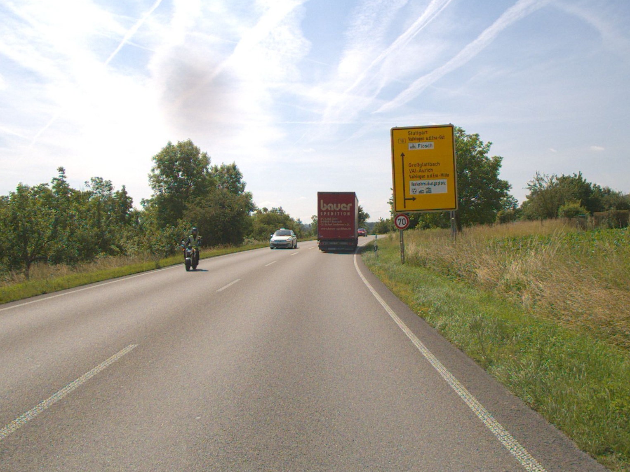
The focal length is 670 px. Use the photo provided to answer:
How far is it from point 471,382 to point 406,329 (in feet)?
11.8

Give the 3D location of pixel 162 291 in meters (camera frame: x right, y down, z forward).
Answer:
(-3.78, 1.32, 16.49)

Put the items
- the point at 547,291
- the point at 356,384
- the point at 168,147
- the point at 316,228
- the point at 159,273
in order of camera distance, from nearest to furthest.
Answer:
the point at 356,384 < the point at 547,291 < the point at 159,273 < the point at 316,228 < the point at 168,147

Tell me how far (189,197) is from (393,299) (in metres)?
54.7

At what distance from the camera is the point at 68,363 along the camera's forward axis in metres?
7.53

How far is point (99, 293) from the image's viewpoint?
1628 cm

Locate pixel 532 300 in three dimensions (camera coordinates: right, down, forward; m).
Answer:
(4.21, 1.18, 12.93)

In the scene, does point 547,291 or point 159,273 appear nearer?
point 547,291

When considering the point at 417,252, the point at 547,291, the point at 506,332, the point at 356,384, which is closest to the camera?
the point at 356,384

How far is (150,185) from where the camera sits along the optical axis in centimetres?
6976

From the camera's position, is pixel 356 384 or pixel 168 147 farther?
pixel 168 147

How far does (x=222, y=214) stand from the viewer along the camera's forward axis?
59.2m

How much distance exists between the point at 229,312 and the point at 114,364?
480 cm

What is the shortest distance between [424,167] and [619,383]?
2133 centimetres

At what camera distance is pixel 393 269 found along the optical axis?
80.6ft

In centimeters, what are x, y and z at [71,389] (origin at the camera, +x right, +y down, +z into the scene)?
(-231, 139, 634)

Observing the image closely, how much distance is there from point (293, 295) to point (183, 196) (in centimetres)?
5221

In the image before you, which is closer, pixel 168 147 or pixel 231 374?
pixel 231 374

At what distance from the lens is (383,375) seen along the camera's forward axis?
707 centimetres

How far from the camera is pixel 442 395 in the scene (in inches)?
244

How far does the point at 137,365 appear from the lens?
24.5 feet

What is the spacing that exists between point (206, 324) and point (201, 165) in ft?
192

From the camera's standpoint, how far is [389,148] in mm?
26473
